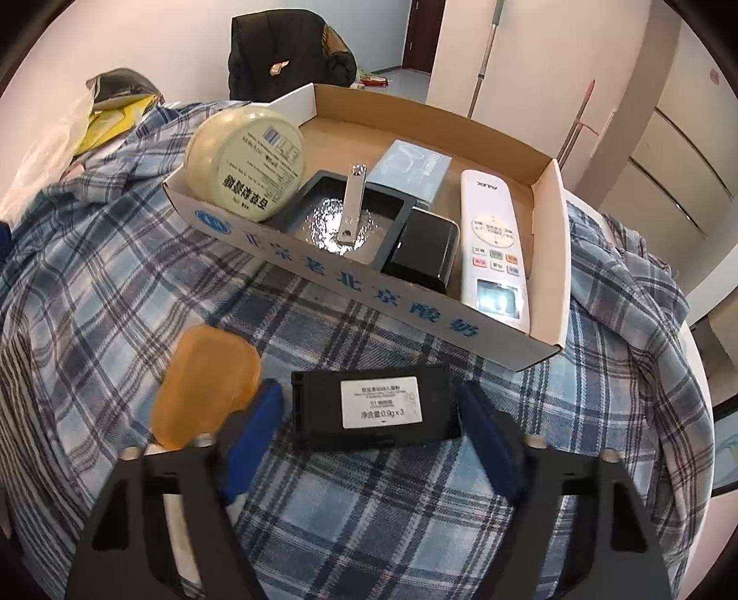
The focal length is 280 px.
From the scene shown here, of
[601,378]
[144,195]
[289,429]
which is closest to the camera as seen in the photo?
[289,429]

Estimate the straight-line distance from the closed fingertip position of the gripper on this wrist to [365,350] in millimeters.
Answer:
18

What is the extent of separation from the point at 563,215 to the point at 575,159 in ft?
4.79

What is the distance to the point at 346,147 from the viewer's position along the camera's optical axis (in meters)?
0.22

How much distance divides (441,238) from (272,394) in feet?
0.35

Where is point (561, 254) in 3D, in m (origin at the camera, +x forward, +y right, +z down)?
(0.130, 0.108, -0.030)

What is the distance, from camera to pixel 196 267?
0.15 m

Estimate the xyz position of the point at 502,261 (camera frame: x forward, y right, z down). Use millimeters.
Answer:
(149, 78, -27)

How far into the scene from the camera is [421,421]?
0.10 metres

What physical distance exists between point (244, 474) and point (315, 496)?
0.05m

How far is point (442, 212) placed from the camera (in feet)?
0.61

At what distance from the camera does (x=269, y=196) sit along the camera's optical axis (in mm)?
153

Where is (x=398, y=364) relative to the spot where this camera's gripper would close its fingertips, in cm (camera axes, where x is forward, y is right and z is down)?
(0.5, 1.4, -1.0)

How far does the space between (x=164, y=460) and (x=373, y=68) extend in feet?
12.62

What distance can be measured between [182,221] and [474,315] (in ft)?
0.66

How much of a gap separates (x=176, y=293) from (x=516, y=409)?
0.20 metres

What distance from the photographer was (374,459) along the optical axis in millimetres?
111

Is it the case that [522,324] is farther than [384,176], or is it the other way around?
[384,176]

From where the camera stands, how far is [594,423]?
121mm

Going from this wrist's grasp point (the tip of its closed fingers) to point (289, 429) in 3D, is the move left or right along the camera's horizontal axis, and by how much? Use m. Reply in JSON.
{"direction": "left", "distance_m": 0.036}

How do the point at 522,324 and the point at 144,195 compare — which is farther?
the point at 144,195

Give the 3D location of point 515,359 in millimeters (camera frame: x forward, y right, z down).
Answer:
(124, 72, 25)

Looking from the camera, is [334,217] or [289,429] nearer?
[289,429]

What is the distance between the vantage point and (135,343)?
12.3 cm

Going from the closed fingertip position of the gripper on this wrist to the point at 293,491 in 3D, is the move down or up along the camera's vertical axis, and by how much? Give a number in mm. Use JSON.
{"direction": "down", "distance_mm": 42}

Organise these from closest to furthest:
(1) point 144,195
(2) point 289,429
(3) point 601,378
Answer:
(2) point 289,429 → (3) point 601,378 → (1) point 144,195

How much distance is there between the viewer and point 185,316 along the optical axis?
0.13 m
